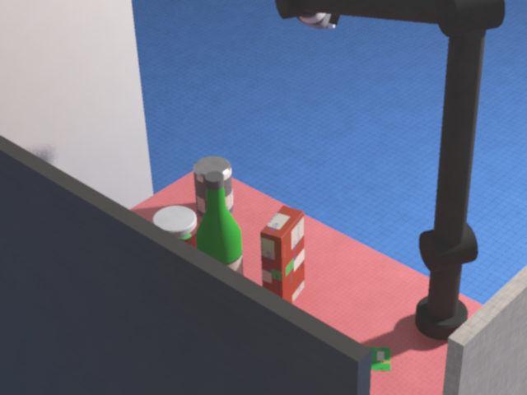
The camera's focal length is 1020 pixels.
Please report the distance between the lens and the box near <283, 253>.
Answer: 1.7 m.
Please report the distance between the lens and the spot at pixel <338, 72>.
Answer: 4.1 m.
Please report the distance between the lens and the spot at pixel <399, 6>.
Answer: 1.5 m.
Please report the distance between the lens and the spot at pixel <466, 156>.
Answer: 1.5 m.
